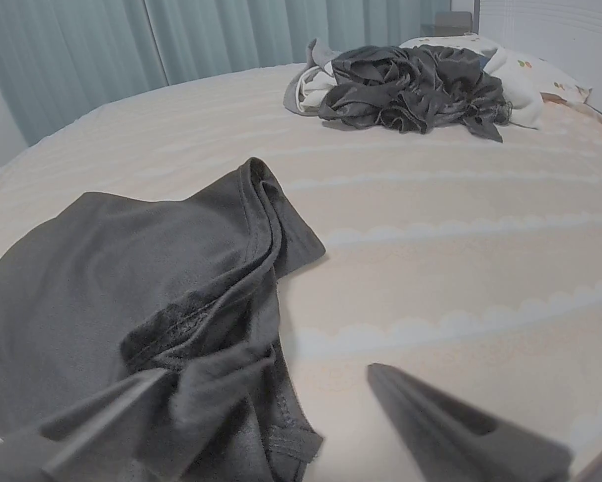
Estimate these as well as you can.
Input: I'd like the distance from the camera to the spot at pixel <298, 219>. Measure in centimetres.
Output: Roughly 17.5 cm.
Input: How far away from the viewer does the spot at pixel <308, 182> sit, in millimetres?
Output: I'd estimate 240 mm.
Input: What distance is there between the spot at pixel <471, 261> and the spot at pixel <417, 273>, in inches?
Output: The distance is about 1.7 in.
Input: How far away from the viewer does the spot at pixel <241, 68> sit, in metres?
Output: That's 1.299 m.
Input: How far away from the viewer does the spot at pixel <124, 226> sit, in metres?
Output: I'd estimate 0.164 m.
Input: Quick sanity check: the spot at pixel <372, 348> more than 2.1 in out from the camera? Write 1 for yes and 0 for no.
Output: 1
